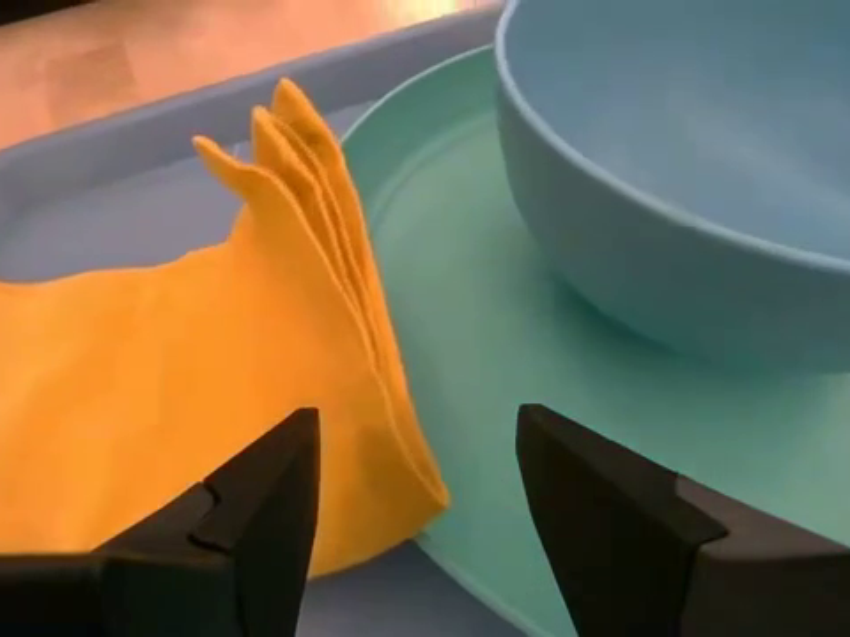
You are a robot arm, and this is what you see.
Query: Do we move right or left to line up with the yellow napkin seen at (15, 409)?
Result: Left
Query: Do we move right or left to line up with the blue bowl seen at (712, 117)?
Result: Right
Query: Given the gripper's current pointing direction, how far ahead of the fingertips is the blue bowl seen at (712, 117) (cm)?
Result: Approximately 9.7 centimeters
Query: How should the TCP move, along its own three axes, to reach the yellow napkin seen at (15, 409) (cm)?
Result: Left 11.6 centimeters, down 2.8 centimeters, forward 5.7 centimeters
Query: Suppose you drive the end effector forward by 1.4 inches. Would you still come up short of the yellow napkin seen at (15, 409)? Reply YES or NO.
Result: YES
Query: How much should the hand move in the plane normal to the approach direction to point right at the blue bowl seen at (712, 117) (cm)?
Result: Right 10.2 centimeters, up 5.6 centimeters
